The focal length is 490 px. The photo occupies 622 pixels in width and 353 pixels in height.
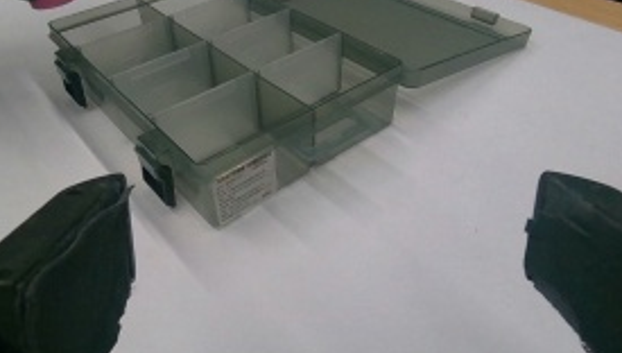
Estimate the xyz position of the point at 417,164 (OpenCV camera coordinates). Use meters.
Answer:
(0.057, -0.007, 0.267)

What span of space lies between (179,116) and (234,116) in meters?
0.034

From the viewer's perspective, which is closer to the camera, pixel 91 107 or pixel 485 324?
pixel 485 324

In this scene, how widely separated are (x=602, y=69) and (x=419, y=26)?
0.128 meters

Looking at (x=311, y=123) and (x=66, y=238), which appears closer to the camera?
(x=66, y=238)

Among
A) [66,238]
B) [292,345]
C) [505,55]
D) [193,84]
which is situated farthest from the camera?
[505,55]

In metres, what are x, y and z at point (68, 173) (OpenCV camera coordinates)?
(-0.134, -0.002, 0.265)

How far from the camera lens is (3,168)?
26.7 centimetres

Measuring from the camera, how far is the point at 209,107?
24.9 centimetres

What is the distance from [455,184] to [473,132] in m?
0.047

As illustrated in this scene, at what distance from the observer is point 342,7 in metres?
0.407

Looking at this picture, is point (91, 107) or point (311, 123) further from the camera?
point (91, 107)

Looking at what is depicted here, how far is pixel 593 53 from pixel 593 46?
10 mm

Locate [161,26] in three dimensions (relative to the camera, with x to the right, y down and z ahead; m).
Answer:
(-0.097, -0.098, 0.313)

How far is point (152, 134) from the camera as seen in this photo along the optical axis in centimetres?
22.6

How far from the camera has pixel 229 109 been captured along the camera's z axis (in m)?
0.259

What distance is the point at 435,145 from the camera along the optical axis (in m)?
0.278

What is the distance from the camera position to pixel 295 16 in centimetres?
31.6

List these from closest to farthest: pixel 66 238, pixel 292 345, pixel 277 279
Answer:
1. pixel 66 238
2. pixel 292 345
3. pixel 277 279

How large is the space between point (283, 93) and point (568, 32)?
9.80 inches

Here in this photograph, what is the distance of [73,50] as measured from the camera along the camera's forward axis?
0.932 ft

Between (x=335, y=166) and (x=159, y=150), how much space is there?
0.094m

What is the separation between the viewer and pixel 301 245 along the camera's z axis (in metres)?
0.227
